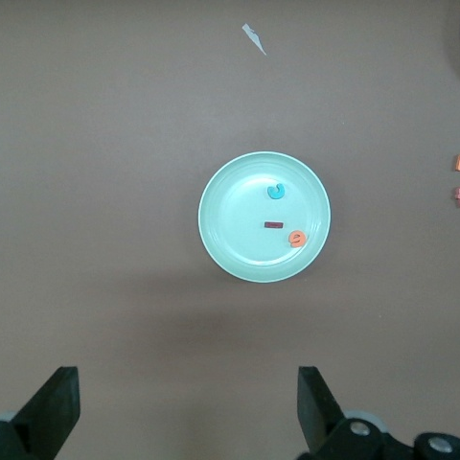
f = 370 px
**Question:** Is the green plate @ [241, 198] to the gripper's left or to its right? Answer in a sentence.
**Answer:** To reach the green plate @ [241, 198], the hand has to go right.

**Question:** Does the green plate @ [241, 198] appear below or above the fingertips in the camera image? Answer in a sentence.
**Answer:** The green plate @ [241, 198] appears above the fingertips in the camera image.

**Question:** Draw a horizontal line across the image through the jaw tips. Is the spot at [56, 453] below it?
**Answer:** Yes.

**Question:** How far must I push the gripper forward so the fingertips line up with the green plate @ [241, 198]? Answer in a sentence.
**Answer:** The along-axis distance from the fingertips to the green plate @ [241, 198] works out to 41.6 cm.

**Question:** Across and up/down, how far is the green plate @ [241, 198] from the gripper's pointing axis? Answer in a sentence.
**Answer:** It's 5.3 cm right and 8.0 cm up in the gripper's frame.

